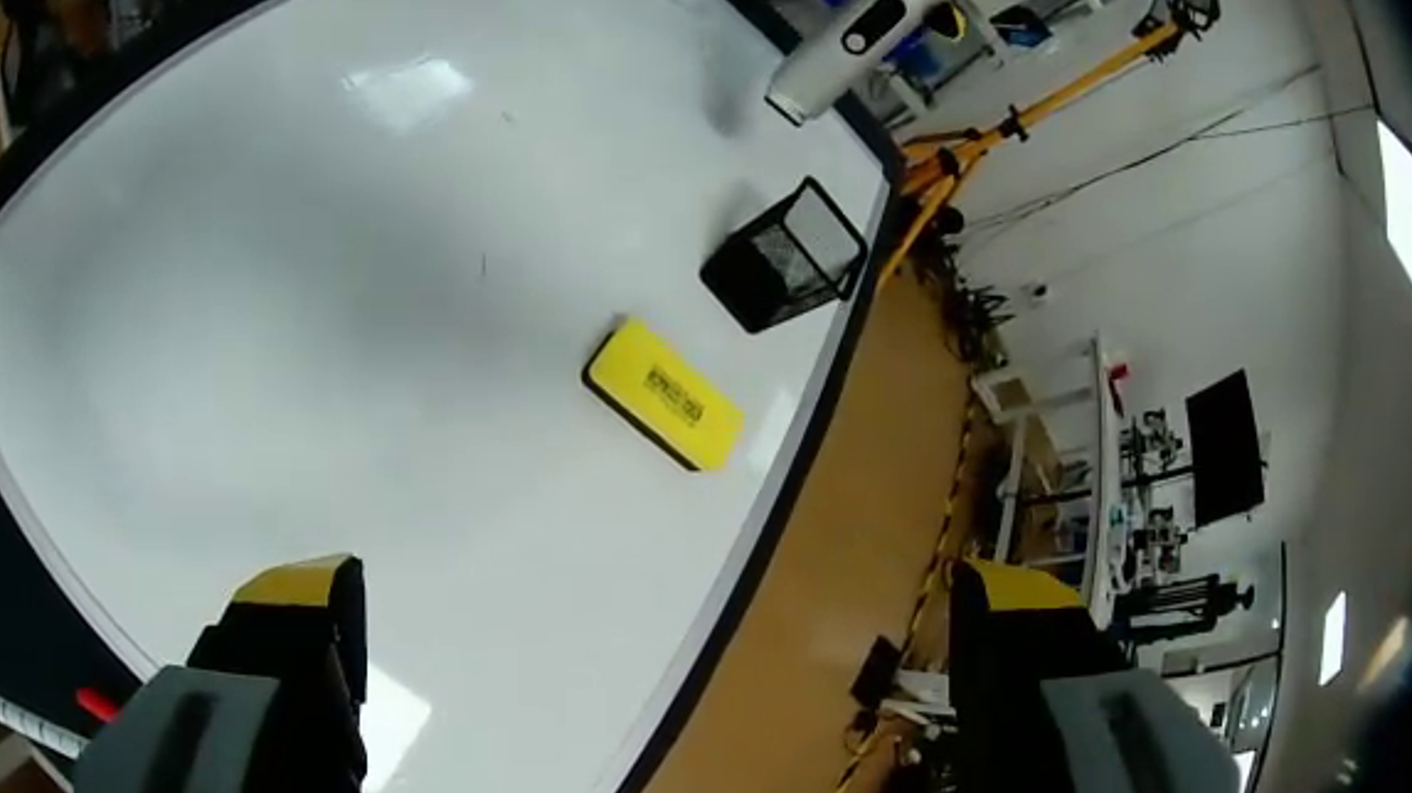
Need to know how long the yellow eraser at <637, 375> is before moving on.
a. 7.0 cm b. 11.4 cm c. 18.5 cm d. 4.3 cm
b.
Need depth of the yellow eraser at <637, 375> from the camera.
a. 46.5 cm b. 16.4 cm c. 23.2 cm d. 32.9 cm
d.
